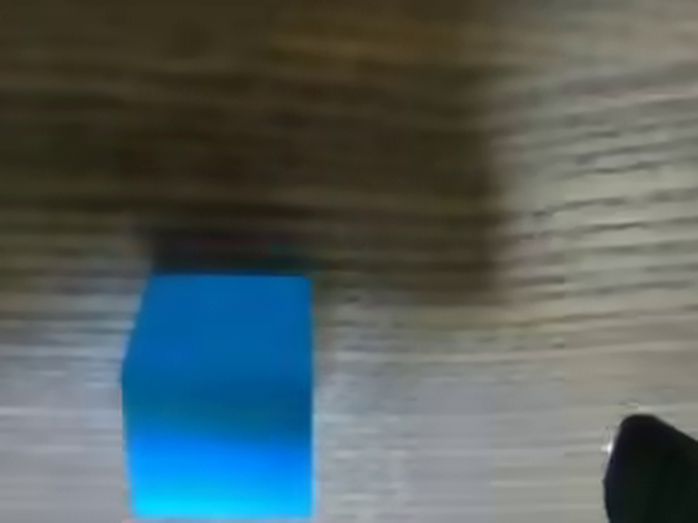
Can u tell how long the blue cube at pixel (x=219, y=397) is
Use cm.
3.6 cm
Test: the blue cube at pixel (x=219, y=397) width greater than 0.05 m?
no
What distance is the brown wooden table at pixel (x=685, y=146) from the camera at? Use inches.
4.3 in
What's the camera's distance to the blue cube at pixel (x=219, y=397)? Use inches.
3.9 in
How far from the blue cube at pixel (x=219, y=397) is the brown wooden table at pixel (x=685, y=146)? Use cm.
7.7 cm
